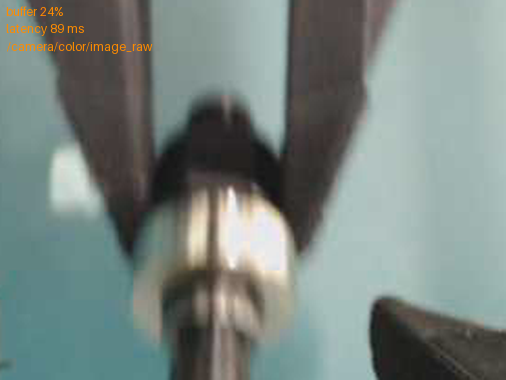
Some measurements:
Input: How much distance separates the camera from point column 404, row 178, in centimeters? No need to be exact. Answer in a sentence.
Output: Point column 404, row 178 is at a depth of 25 centimeters.
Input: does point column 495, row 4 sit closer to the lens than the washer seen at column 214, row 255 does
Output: no
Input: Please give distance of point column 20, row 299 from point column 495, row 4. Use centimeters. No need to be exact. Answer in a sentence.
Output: Point column 20, row 299 and point column 495, row 4 sit about 13 centimeters from each other.
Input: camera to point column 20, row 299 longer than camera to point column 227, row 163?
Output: yes
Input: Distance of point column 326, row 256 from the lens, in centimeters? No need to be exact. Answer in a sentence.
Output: The depth of point column 326, row 256 is 24 centimeters.
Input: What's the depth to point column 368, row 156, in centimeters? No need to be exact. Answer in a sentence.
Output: The camera sees point column 368, row 156 at a depth of 25 centimeters.
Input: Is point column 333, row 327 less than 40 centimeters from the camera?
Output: yes
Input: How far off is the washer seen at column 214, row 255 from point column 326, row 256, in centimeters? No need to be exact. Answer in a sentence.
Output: In the real scene, point column 326, row 256 and the washer seen at column 214, row 255 are separated by 11 centimeters, point to point.
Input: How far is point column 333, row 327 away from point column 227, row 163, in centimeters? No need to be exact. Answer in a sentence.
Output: The actual distance between point column 333, row 327 and point column 227, row 163 is close to 10 centimeters.
